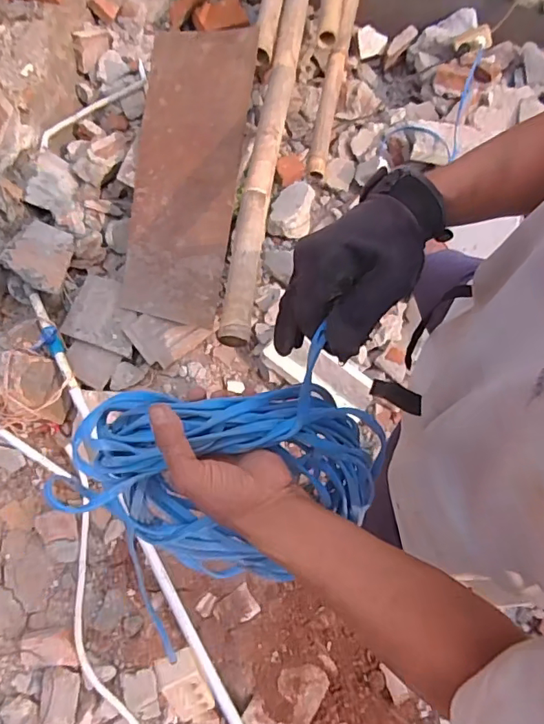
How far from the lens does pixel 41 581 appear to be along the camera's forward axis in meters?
1.245

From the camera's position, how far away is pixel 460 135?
1.422 metres

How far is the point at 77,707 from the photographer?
45.60 inches

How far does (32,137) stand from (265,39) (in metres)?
0.666

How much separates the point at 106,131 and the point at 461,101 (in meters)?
1.048

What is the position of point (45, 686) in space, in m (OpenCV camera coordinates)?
(-0.535, 0.767, 1.168)

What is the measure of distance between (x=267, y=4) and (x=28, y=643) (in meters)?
1.677

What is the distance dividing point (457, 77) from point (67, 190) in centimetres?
120.3

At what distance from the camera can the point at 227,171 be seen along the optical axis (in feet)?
4.434

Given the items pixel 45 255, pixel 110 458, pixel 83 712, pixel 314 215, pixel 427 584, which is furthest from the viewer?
pixel 314 215

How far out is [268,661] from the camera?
1164 millimetres

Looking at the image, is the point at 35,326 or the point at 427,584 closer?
the point at 427,584

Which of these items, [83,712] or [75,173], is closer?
[83,712]

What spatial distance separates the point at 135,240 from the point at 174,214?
13.0 cm

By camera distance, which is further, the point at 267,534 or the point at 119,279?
the point at 119,279

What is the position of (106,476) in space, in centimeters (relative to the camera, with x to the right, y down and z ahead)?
(-15.4, 10.7, 46.2)

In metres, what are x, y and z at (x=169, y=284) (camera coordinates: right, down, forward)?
(-0.286, -0.217, 1.380)

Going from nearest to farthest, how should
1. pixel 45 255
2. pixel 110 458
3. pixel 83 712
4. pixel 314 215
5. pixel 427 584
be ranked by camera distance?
pixel 427 584
pixel 110 458
pixel 83 712
pixel 45 255
pixel 314 215

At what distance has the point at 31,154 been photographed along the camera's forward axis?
4.390ft

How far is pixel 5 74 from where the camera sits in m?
1.304

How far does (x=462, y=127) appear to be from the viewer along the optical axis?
4.676 feet

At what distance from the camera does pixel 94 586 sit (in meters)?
1.234

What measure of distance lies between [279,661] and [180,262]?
103.1 centimetres
